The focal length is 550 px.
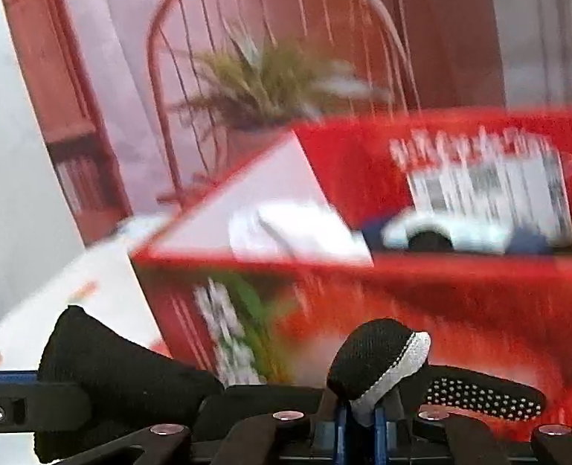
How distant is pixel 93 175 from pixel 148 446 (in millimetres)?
1027

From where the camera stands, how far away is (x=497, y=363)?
0.248 metres

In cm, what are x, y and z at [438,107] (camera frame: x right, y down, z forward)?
(18.9, -16.0, 67.3)

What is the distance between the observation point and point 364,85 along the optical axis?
707 mm

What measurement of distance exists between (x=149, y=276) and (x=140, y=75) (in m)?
0.619

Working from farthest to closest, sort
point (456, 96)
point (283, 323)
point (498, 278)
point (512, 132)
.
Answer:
point (456, 96), point (512, 132), point (283, 323), point (498, 278)

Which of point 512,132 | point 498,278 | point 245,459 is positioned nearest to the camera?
point 245,459

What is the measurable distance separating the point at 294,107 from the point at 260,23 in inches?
5.08

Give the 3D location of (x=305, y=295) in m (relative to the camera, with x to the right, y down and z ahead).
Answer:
(0.010, 0.032, 0.285)

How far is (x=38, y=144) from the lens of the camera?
46.43 inches

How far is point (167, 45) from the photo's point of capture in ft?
2.682

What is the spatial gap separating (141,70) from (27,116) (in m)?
0.470

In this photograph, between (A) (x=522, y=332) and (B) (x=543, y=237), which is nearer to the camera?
(A) (x=522, y=332)

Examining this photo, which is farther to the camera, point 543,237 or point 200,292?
point 543,237

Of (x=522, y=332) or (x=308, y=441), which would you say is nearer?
(x=308, y=441)

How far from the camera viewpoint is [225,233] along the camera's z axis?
0.413 m

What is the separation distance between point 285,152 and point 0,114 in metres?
0.954

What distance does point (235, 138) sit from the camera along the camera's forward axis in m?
0.846

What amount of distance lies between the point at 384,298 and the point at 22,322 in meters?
0.503

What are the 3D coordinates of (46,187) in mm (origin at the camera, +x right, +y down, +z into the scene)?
(-560, -108, 1210)

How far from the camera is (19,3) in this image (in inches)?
36.06

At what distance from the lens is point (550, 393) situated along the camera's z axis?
24.3 centimetres

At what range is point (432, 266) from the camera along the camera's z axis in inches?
9.61
